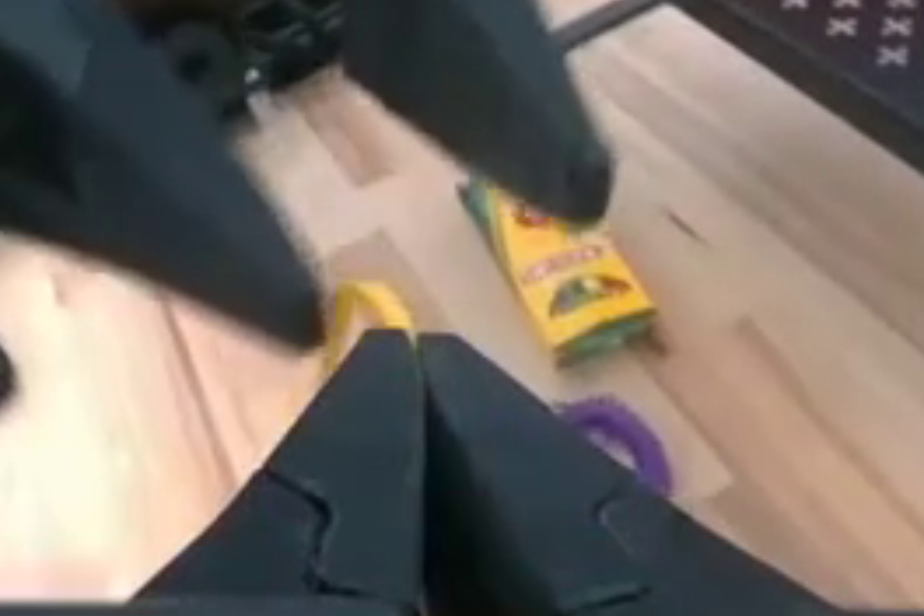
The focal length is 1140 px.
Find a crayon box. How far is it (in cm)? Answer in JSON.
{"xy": [558, 274], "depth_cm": 39.4}
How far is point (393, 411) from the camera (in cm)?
8.6
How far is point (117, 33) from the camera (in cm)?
13.1
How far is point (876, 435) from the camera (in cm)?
32.6
